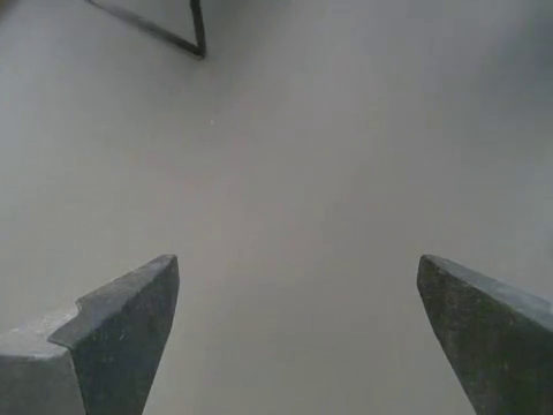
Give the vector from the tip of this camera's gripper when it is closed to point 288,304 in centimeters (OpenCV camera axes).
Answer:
(0.4, 5.6, 18.4)

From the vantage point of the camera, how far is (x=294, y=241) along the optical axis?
307 mm

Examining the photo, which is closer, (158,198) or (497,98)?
(158,198)

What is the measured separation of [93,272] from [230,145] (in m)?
0.15

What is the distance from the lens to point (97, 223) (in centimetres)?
29.6

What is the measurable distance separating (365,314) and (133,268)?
0.616 feet

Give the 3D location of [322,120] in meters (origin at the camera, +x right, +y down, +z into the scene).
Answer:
(0.040, -0.078, 0.336)

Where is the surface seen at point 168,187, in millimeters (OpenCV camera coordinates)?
(-90, -17, 308)

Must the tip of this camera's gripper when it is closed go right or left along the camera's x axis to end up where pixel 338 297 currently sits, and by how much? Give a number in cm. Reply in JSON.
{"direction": "right", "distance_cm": 4.3}

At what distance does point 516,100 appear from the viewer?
35.9 cm

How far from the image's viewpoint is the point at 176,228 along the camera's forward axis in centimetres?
30.0

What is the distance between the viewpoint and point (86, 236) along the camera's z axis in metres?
0.29

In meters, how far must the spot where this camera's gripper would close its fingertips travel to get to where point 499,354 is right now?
0.05

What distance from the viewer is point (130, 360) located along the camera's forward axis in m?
0.08

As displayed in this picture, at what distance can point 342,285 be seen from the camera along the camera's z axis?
30.1cm

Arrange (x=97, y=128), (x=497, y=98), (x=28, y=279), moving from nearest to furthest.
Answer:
(x=28, y=279), (x=97, y=128), (x=497, y=98)

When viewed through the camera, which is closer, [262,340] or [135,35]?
[262,340]

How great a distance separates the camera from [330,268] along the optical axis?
0.997 ft

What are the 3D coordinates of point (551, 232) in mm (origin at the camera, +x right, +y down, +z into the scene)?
(237, 21, 329)

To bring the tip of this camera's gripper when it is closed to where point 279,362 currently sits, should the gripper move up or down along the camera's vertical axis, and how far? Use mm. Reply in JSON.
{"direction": "down", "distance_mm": 98}

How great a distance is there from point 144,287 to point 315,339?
0.23 m

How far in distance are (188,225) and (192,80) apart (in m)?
0.13

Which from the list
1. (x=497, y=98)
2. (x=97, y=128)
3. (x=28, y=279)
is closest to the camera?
(x=28, y=279)

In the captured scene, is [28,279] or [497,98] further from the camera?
[497,98]

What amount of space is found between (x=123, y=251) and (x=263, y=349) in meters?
0.13

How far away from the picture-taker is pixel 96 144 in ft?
1.02
